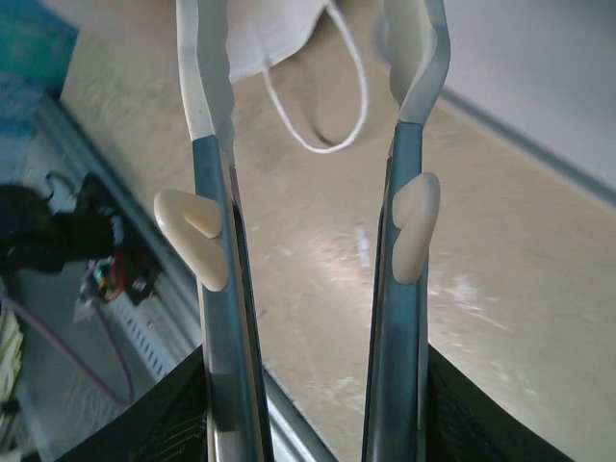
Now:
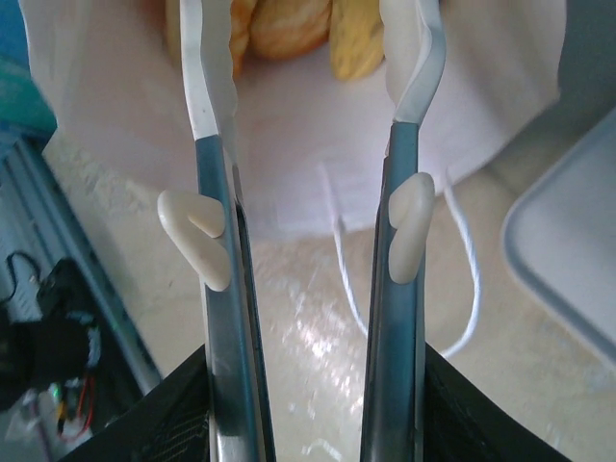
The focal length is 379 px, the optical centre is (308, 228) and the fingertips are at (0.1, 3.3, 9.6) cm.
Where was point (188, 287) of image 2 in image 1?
[176, 164]
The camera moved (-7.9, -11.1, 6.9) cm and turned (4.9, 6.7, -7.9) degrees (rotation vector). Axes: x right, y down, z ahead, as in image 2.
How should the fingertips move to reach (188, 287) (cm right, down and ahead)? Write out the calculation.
In image 1: (176, 164)
Lens distortion: small
With the camera's turn undone = (176, 164) rotated by (-4.9, -6.7, 7.9) degrees = (135, 173)
Disparity in y = 173 - 287 = -114 px
Pixels from centre = 173 - 228 = -55 px
Depth = (focal length * move down - pixels from centre * move ahead) / disparity = (379 * (-11.1) - (-55) * 6.9) / (-114) = (-4206.9 - (-379.5)) / (-114) = -3827.4 / (-114) = 33.6 cm
Right of the camera = (x - centre x) * depth / focal length = (188 - 308) * 33.6 / 379 = -10.6 cm
Down from the camera = (y - centre y) * depth / focal length = (287 - 228) * 33.6 / 379 = 5.2 cm
From the fingertips = (right, down, depth) - fingertips = (-10.6, 5.2, 33.6) - (0.1, 3.3, 9.6) = (-10.7, 1.9, 24.0) cm
Between the fingers? no
